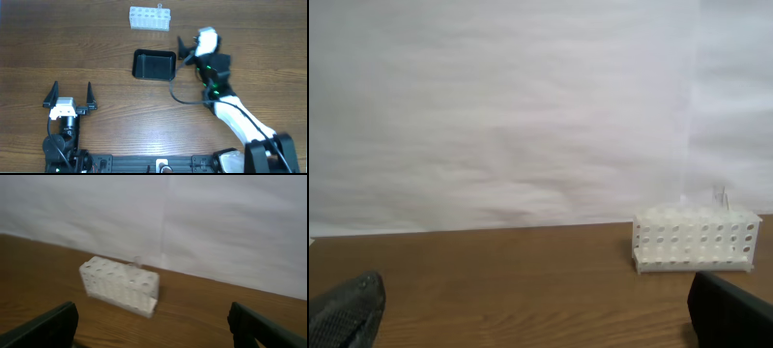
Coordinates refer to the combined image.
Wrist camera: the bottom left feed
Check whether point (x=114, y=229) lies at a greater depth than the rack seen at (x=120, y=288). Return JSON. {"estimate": true}
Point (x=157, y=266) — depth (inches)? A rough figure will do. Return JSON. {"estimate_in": 21}
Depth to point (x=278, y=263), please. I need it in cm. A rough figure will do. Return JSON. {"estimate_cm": 40}
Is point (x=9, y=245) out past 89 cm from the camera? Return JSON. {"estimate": false}
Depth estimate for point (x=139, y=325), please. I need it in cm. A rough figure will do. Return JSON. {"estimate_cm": 35}
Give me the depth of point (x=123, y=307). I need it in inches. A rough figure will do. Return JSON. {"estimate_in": 15}
